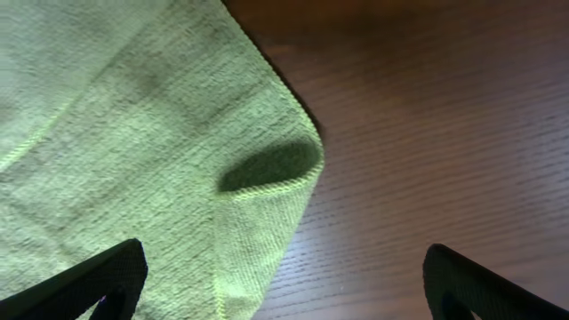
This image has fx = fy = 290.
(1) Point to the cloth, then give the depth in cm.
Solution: [116, 133], 15 cm
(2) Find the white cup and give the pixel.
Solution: I don't see a white cup.
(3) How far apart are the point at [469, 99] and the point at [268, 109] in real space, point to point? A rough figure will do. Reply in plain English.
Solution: The Euclidean distance from the point at [469, 99] to the point at [268, 109] measures 10 cm.
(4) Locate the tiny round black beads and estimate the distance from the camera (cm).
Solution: I can't spot any tiny round black beads.
